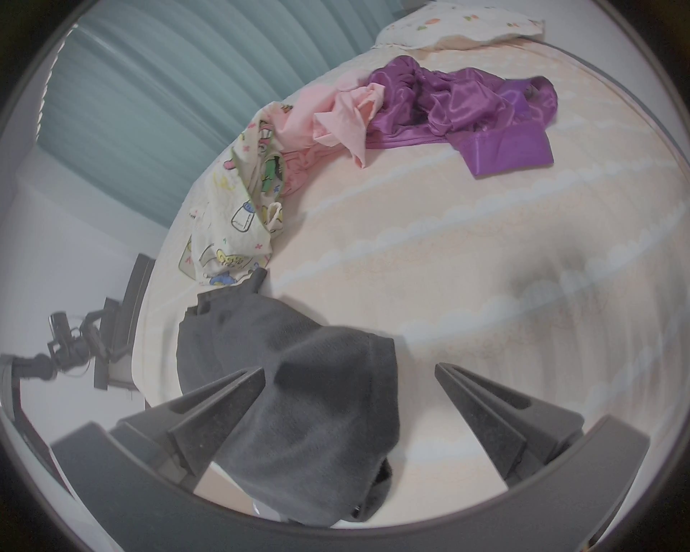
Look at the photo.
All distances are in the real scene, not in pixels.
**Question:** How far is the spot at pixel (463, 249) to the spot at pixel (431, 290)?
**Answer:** 4 centimeters

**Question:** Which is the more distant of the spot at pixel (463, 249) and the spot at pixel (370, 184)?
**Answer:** the spot at pixel (370, 184)

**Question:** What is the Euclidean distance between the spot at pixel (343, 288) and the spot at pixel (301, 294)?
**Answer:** 5 centimeters

